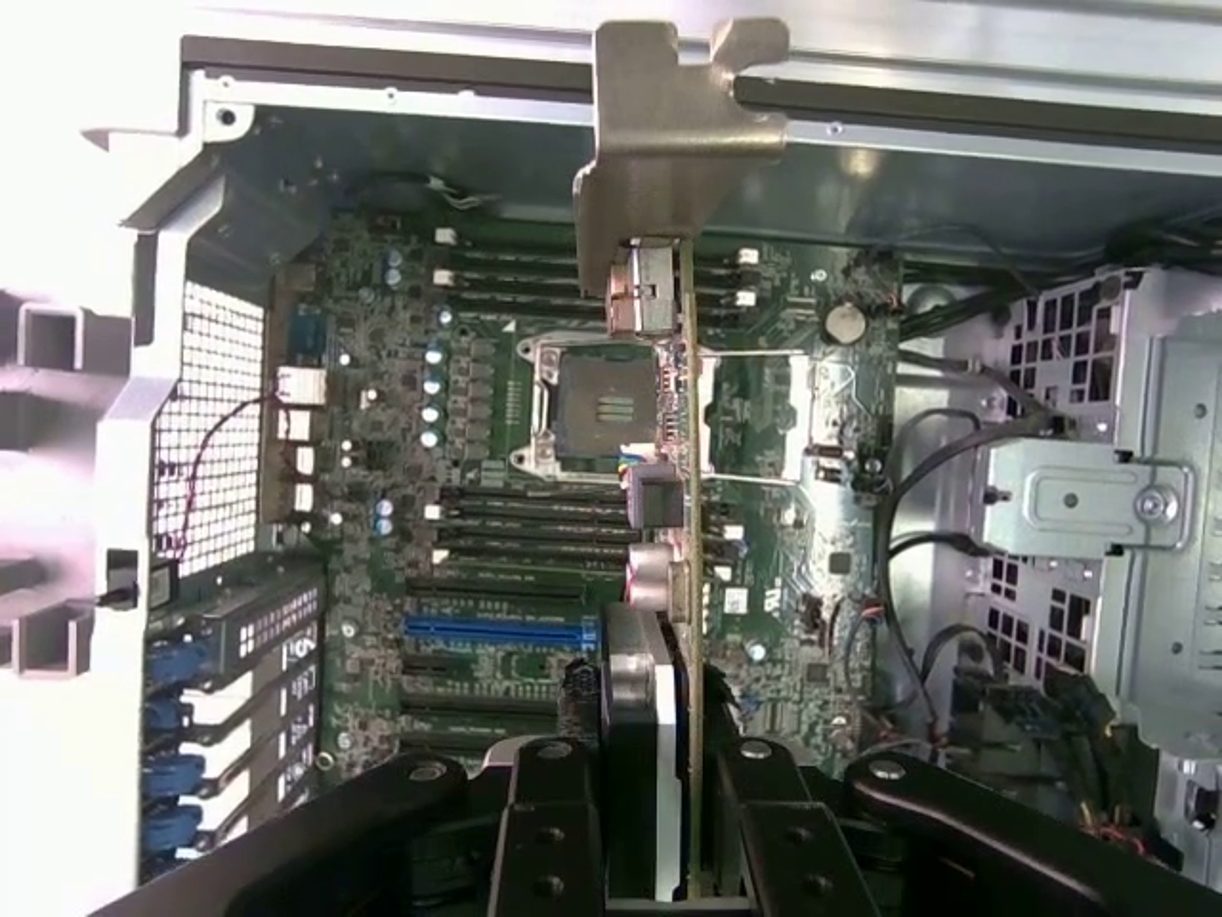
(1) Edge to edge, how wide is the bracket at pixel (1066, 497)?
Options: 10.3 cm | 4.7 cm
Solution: 4.7 cm
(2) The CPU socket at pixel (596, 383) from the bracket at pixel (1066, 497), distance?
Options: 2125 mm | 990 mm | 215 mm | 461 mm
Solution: 215 mm
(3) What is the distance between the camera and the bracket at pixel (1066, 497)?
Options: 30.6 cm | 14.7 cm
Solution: 30.6 cm
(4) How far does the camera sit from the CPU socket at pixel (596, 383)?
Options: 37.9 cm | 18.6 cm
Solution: 37.9 cm
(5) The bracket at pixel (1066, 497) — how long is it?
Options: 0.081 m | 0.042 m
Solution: 0.081 m
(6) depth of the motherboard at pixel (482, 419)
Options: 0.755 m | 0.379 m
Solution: 0.379 m
